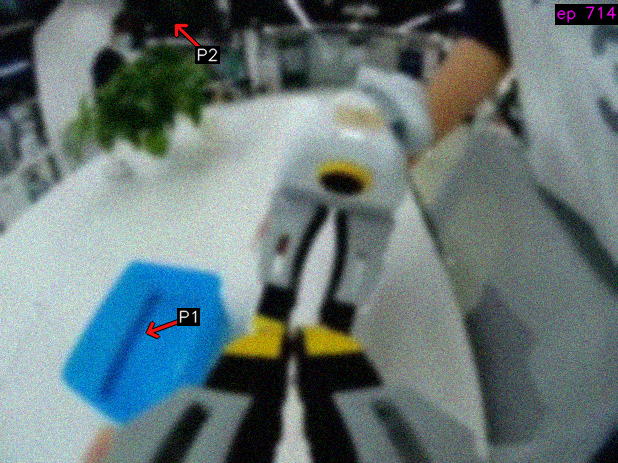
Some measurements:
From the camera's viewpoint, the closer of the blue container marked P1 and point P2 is the blue container marked P1.
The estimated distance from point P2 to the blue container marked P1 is 6.070 meters.
